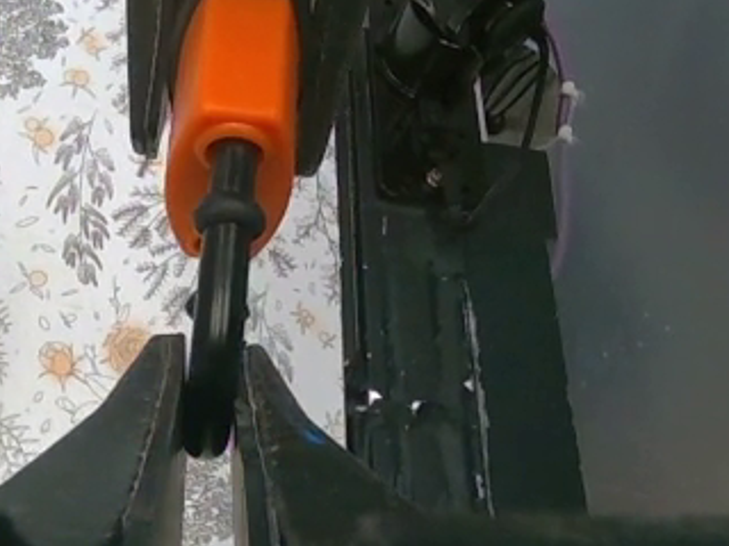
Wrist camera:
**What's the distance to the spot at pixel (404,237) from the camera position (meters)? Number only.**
0.541

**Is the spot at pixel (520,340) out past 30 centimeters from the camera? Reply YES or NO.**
YES

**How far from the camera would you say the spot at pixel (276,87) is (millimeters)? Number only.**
131

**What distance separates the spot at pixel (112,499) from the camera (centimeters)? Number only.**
7.9

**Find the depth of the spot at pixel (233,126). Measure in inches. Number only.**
5.0

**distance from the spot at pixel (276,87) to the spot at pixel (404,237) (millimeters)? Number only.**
412

